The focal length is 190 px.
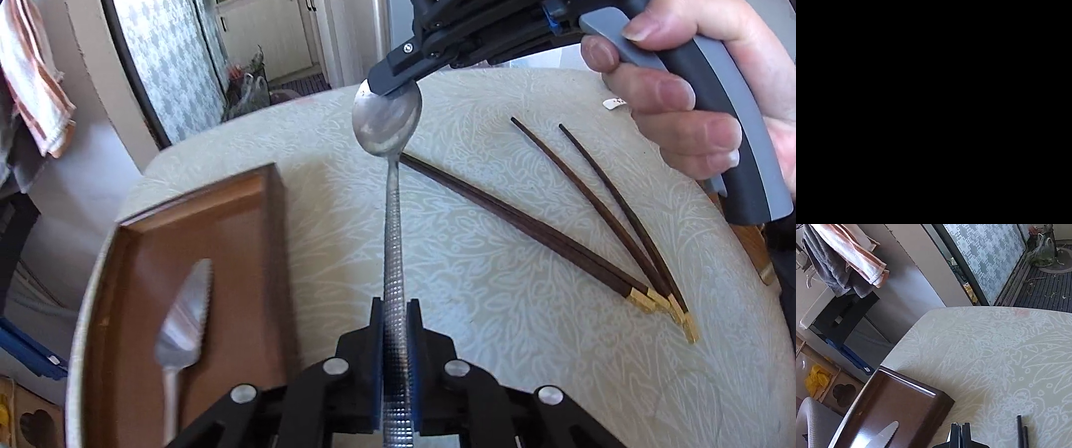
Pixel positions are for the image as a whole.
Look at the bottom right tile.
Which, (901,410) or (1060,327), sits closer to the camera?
(1060,327)

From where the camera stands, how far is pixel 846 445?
0.962ft

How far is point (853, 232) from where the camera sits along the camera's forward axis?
491 millimetres

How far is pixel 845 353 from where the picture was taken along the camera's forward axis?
3.227 feet

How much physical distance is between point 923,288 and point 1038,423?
2.174ft

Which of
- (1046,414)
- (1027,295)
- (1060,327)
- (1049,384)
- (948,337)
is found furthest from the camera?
(1027,295)

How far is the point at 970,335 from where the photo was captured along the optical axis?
314 millimetres

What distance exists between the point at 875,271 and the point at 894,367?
346 mm

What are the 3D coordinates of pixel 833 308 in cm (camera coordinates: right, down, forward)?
(-49.1, -16.0, 84.0)

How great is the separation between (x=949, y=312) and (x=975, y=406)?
23.2 centimetres

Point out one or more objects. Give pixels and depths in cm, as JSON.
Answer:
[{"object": "tray", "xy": [911, 399], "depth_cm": 27.4}]

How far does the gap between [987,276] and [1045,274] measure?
0.607m

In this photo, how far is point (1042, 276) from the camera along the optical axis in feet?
4.110

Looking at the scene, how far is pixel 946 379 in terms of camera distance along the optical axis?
0.276 m

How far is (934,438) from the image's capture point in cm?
21.7

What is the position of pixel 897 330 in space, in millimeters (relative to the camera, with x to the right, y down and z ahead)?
(-237, -40, 1219)

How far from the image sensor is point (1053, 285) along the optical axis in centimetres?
112.4

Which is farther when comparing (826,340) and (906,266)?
(826,340)
